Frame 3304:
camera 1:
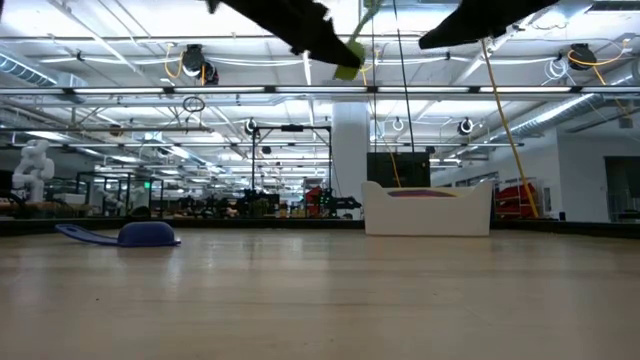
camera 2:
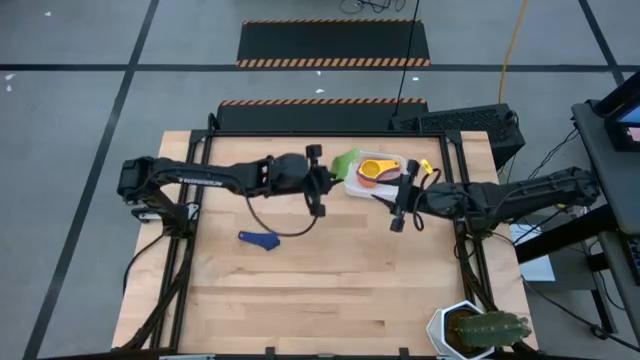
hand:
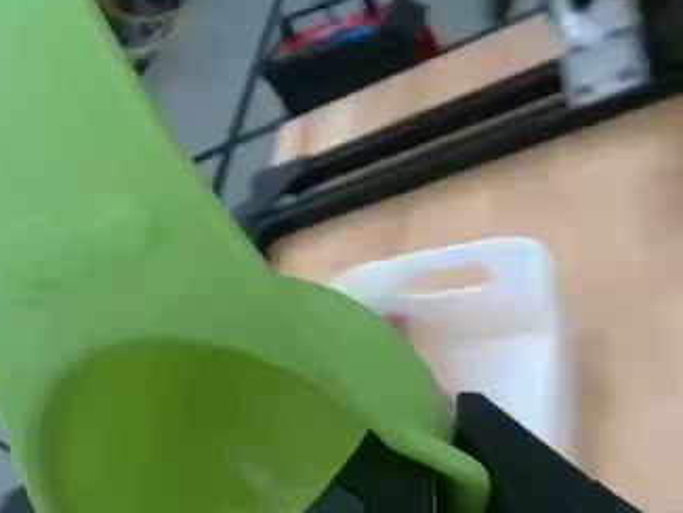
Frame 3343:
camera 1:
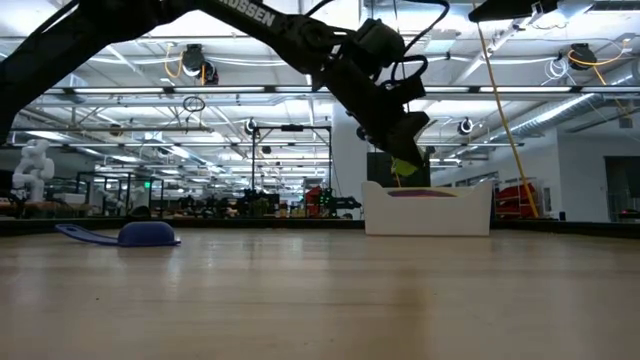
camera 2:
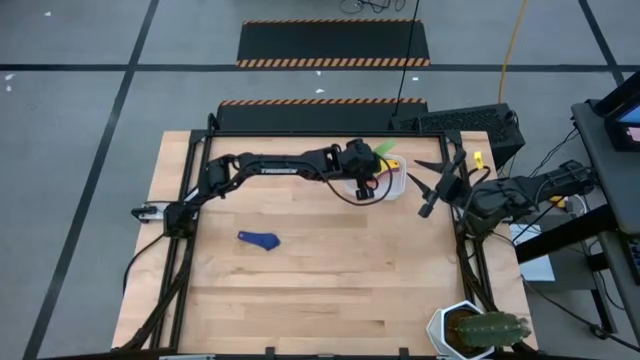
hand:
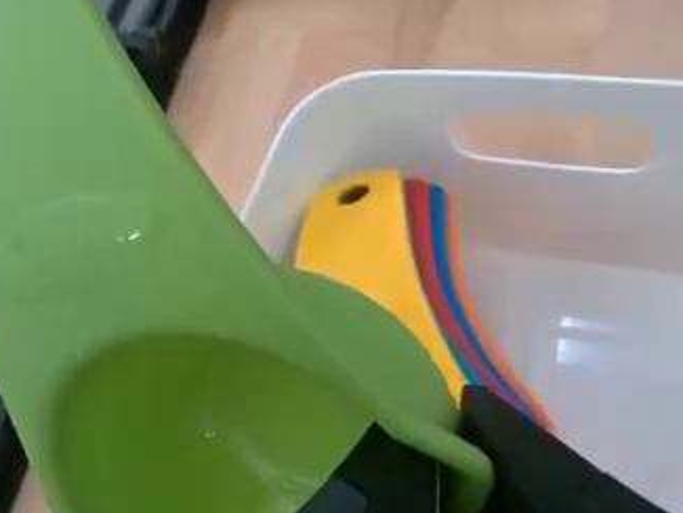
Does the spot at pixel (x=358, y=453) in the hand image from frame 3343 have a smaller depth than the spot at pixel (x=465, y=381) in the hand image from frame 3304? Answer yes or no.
Yes
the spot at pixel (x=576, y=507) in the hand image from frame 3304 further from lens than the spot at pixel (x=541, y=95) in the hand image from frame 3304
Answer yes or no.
No
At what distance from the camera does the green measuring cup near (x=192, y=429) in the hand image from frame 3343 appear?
10.6 cm
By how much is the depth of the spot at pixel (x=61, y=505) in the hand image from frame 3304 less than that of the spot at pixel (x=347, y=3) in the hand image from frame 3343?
23.0 cm
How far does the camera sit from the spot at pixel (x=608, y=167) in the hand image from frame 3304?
45.5 cm
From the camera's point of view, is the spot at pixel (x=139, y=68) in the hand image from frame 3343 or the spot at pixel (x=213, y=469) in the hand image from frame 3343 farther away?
The spot at pixel (x=139, y=68) in the hand image from frame 3343
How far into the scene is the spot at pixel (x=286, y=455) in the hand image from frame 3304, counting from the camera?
11.0 cm
